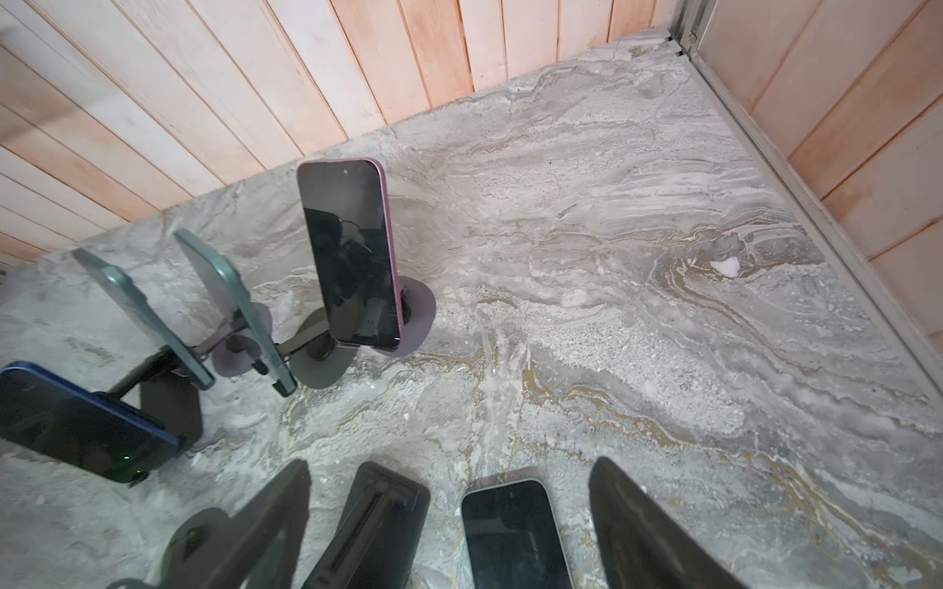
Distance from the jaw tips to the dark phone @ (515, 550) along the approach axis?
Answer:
Close to 2.9 inches.
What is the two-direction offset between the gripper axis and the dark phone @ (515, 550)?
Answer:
Move 2.0 inches to the right and 7.2 inches down.
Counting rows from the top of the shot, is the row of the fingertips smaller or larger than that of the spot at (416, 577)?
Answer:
The row number is smaller for the fingertips.
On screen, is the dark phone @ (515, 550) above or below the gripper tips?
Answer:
The dark phone @ (515, 550) appears below the gripper tips in the photo.
